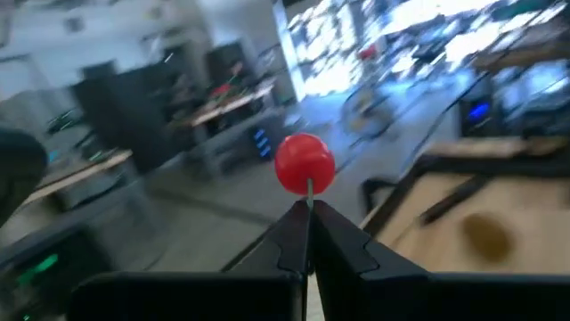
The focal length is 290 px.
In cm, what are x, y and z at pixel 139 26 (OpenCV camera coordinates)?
(-182.6, -169.8, 353.8)

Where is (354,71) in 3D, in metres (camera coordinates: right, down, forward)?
(0.992, -1.354, 4.253)

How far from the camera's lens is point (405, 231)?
521 mm

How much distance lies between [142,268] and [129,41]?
2.693 meters

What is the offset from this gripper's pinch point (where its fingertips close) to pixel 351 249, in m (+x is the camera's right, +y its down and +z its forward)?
(0.005, 0.001, -0.042)

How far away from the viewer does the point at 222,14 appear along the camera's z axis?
400.8 centimetres

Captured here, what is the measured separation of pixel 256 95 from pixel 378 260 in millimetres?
4221

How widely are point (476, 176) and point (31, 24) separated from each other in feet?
13.815

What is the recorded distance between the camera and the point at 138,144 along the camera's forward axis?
345.2cm

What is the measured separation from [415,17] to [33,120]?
15.138ft

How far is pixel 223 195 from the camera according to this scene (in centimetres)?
337.7

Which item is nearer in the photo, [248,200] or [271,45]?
[248,200]

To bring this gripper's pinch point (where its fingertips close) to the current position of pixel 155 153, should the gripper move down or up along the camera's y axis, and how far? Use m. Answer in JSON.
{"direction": "up", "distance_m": 0.140}

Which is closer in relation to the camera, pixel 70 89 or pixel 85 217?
pixel 85 217

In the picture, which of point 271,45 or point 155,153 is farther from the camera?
point 271,45

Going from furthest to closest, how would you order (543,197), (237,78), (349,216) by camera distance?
(237,78), (349,216), (543,197)

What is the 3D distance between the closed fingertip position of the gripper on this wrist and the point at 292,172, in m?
0.018

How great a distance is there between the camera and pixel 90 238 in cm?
239.2

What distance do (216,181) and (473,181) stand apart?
3545 millimetres

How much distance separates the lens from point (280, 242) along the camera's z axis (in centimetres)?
7.1

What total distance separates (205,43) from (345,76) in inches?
80.99

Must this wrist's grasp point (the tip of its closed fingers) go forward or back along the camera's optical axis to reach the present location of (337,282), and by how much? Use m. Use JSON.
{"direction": "back", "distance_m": 0.039}

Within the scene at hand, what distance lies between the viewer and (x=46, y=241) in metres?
2.222

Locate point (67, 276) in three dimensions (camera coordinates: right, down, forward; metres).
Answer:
(-1.768, 0.911, 2.296)

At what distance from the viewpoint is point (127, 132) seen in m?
3.395

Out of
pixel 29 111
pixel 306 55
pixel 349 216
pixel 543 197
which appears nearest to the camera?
pixel 543 197

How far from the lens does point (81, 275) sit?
2.356m
